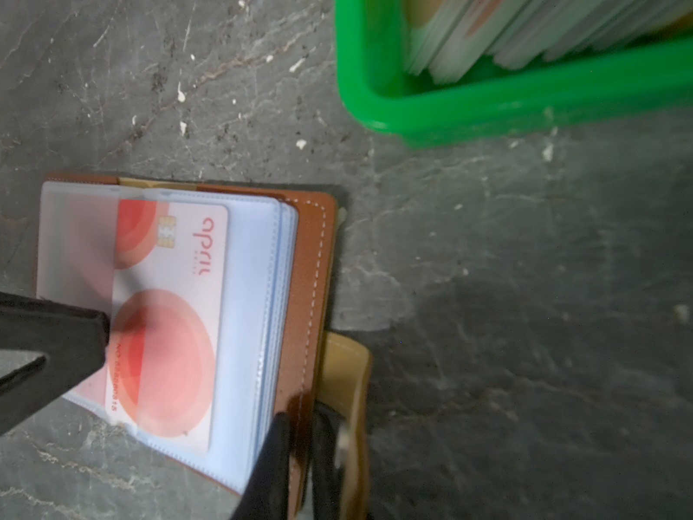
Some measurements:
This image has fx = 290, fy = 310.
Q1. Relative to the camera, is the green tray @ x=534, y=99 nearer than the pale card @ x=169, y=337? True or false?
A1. True.

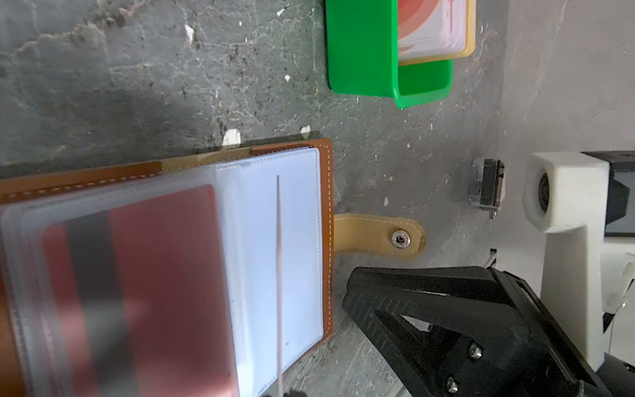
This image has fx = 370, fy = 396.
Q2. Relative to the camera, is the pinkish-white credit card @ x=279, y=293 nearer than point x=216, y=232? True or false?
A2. False.

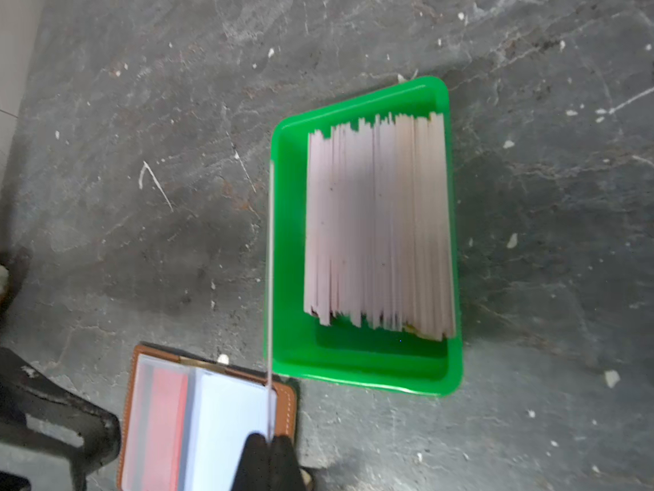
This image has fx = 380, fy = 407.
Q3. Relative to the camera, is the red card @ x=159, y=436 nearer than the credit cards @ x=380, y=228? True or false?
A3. False.

